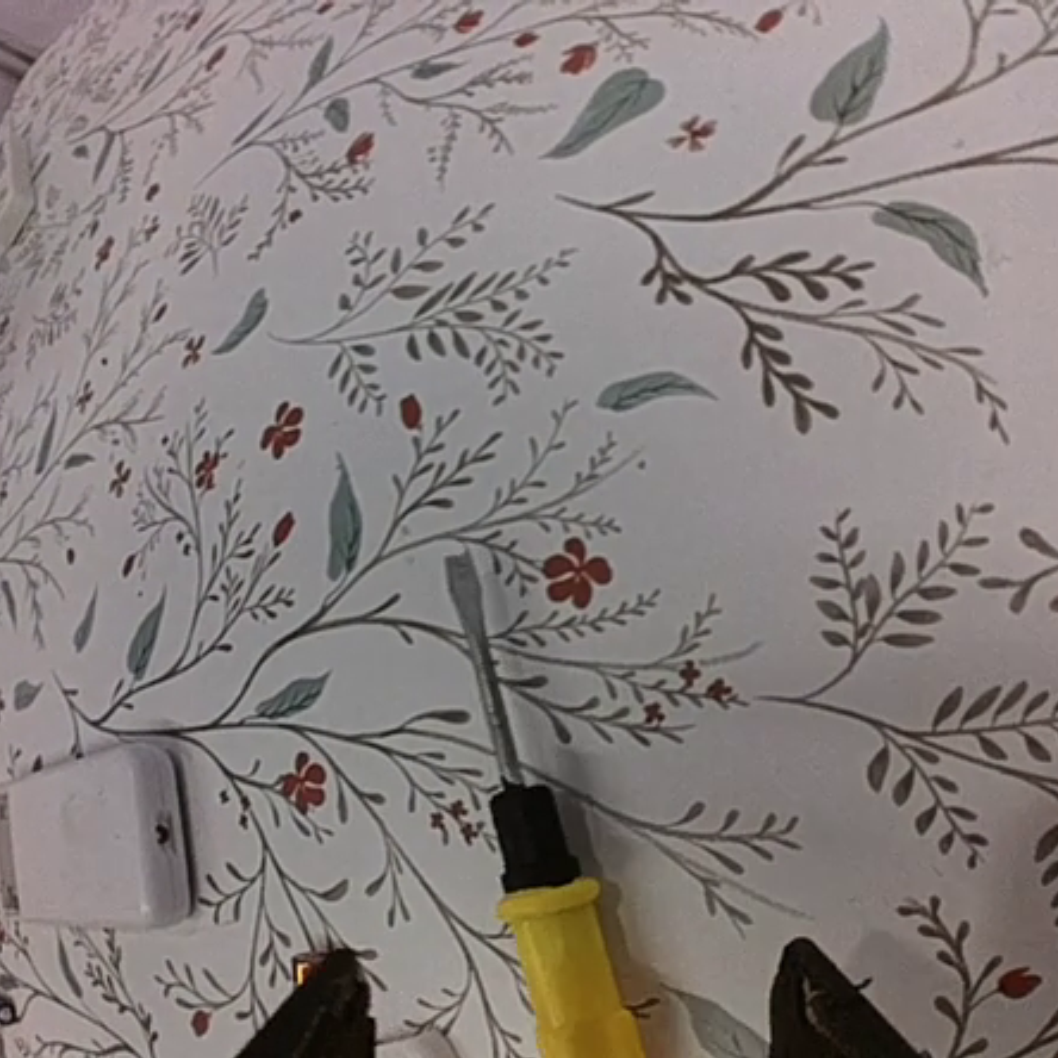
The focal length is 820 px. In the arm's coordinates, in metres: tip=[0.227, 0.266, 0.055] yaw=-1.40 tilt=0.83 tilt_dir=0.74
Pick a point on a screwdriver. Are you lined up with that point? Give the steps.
Screwdriver: pixel (589, 1035)
Where the gripper would land if lowered straight down: (708, 914)
Error right in the picture ≈ -0.017 m
Error up in the picture ≈ -0.021 m
Picture right, in the arm's axes = (cos(yaw), sin(yaw)) = (cos(-1.40), sin(-1.40)) = (0.170, -0.985)
Picture up, in the arm's axes = (-sin(yaw), cos(yaw)) = (0.985, 0.170)
Move = error right × picture right + error up × picture up = -0.017 × (0.170, -0.985) + (-0.021) × (0.985, 0.170) = (-0.024, 0.013) m
Goal = tip + move = (0.227, 0.266) + (-0.024, 0.013) = (0.203, 0.279) m
Length of the move = √((-0.024)² + 0.013²) = 0.027 m
Lined up (within 0.02 m)? 0.027 ≥ 0.02, so no
